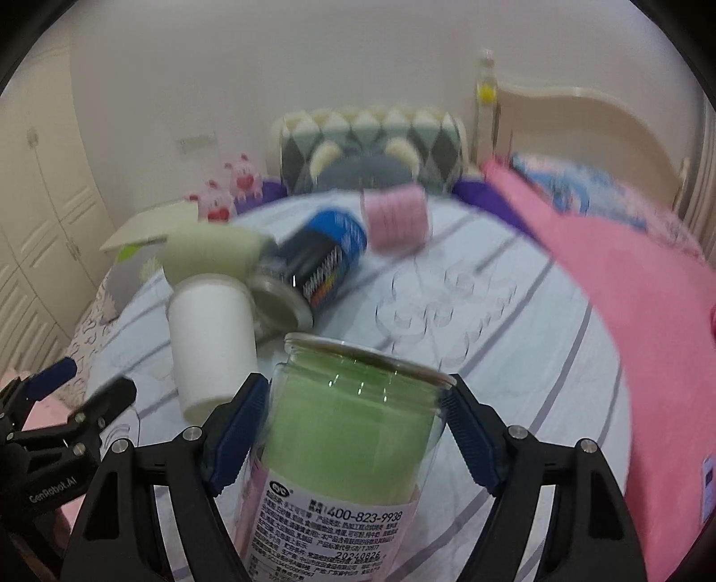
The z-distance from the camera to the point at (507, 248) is 292mm.
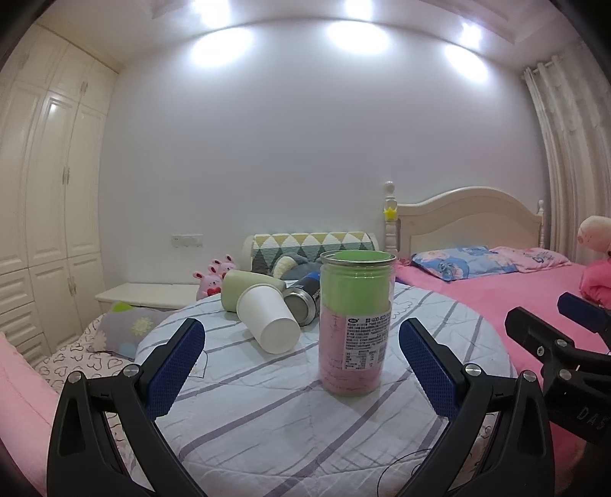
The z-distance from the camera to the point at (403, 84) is 1233mm.
